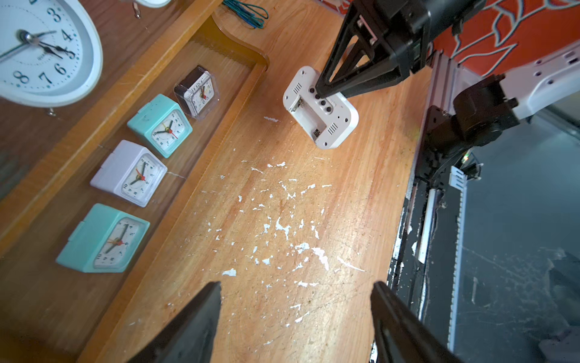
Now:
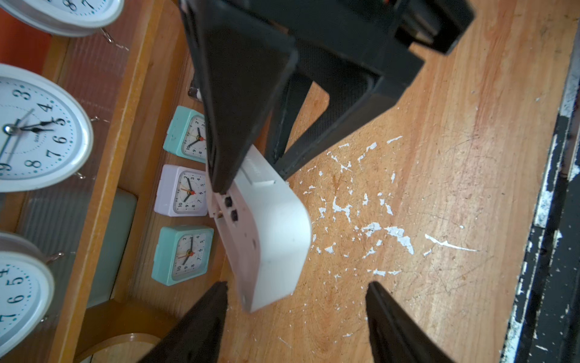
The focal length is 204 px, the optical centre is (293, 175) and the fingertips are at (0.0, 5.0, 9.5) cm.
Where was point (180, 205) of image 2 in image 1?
[125, 186]
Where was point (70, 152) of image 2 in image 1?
[61, 85]
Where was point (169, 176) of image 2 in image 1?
[128, 152]
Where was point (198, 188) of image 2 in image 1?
[147, 176]
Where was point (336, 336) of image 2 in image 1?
[257, 345]
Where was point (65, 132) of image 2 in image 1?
[69, 65]
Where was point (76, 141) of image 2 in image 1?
[73, 78]
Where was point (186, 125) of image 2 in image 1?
[165, 113]
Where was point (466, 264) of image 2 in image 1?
[358, 280]
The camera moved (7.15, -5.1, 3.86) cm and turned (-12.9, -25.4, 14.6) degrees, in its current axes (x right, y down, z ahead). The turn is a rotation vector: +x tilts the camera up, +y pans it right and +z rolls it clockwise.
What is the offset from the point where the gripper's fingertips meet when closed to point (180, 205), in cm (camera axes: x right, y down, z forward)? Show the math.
In image 1: (125, 186)
Lens distortion: small
Corrected for the turn = (125, 186) rotated by (12.9, 25.4, -14.6) degrees = (243, 165)
Disparity in x = 243 - 180 = 63 px
Pixels from centre = 243 - 293 = -50 px
Depth = (focal length * move right - pixels from centre * move ahead) / disparity = (204 * 7.15 - (-50) * 3.86) / 63 = (1458.6 - (-193)) / 63 = 1651.6 / 63 = 26.2 cm
Right of the camera ≈ -14.6 cm
Down from the camera ≈ 3.6 cm
From the fingertips = (right, down, depth) - fingertips = (-14.6, 3.6, 26.2) - (0.0, 5.0, 9.5) = (-14.6, -1.4, 16.7) cm
If I closed now, would that point be between the fingertips? no
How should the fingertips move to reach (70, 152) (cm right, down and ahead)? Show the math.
In image 1: (61, 85)
Lens distortion: small
Corrected for the turn = (61, 85) rotated by (12.9, 25.4, -14.6) degrees = (180, 103)
Disparity in x = 180 - 70 = 110 px
Pixels from centre = 180 - 293 = -113 px
Depth = (focal length * move right - pixels from centre * move ahead) / disparity = (204 * 7.15 - (-113) * 3.86) / 110 = (1458.6 - (-436.18)) / 110 = 1894.78 / 110 = 17.2 cm
Right of the camera ≈ -18.9 cm
Down from the camera ≈ -1.8 cm
From the fingertips = (right, down, depth) - fingertips = (-18.9, -1.8, 17.2) - (0.0, 5.0, 9.5) = (-18.9, -6.8, 7.7) cm
If I closed now, would that point be between the fingertips? no
